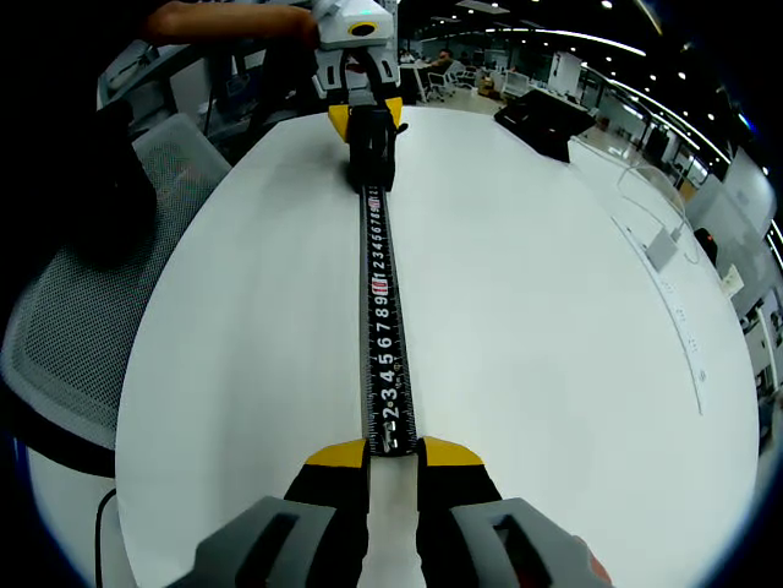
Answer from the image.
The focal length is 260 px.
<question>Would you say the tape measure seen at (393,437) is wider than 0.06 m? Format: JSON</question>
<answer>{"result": false}</answer>
